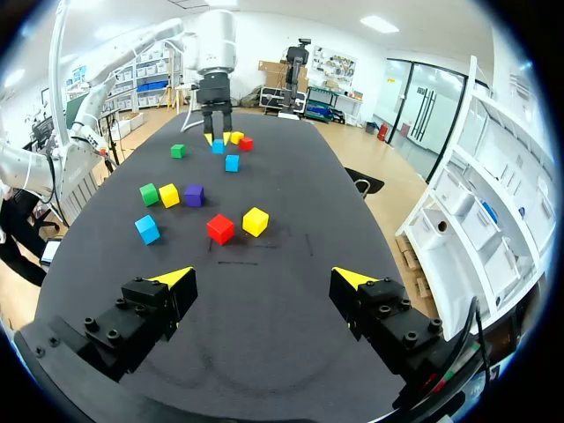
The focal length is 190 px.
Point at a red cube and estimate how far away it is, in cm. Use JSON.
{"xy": [220, 226], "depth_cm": 27.1}
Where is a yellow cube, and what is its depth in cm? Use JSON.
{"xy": [256, 220], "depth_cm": 29.1}
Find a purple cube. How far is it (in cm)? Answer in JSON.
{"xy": [195, 191], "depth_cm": 32.2}
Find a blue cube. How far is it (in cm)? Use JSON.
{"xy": [145, 225], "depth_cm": 24.4}
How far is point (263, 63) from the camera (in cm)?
312.6
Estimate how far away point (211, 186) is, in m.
0.386
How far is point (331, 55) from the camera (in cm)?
323.3
